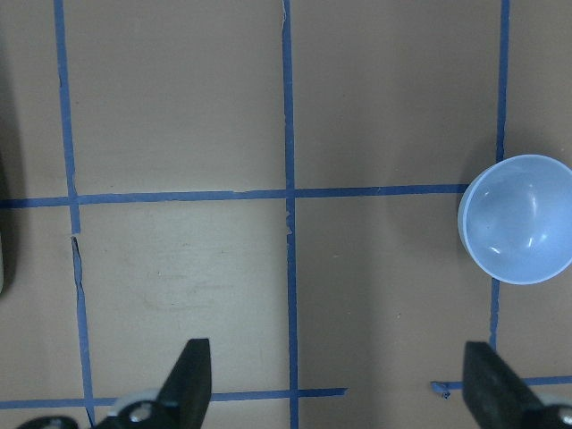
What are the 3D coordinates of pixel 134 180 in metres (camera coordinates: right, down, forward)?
(-0.171, -0.040, 0.460)

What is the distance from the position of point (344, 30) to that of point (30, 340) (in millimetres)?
499

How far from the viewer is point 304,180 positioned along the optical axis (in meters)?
0.466

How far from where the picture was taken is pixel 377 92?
1.503ft

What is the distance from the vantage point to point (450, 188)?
0.474 meters

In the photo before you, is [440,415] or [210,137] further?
[440,415]

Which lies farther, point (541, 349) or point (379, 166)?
point (541, 349)

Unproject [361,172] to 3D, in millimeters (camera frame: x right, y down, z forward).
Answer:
(83, -49, 468)

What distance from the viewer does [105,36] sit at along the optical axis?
1.449ft

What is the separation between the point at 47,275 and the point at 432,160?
1.493ft

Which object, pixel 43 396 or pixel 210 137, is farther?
pixel 43 396

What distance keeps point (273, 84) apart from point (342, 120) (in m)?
0.085

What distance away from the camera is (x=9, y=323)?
18.71 inches

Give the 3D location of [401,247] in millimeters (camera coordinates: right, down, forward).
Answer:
(131, 36, 479)

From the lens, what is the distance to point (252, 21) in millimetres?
445

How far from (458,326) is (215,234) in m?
0.306

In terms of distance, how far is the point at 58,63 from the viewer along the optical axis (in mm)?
443

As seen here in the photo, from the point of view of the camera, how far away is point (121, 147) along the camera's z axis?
0.456 meters

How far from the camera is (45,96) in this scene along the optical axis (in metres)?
0.447

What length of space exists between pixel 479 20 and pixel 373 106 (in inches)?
5.85

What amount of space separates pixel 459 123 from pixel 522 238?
150mm
